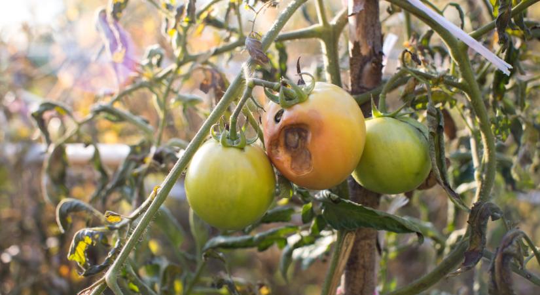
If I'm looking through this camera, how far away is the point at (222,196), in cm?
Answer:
about 54.4 cm
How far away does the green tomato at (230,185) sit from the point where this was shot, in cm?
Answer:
about 54.1 cm
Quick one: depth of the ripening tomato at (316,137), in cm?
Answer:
about 54.2 cm
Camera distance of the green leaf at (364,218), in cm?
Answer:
about 62.0 cm
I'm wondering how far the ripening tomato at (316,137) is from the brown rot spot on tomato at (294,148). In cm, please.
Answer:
about 1.7 cm
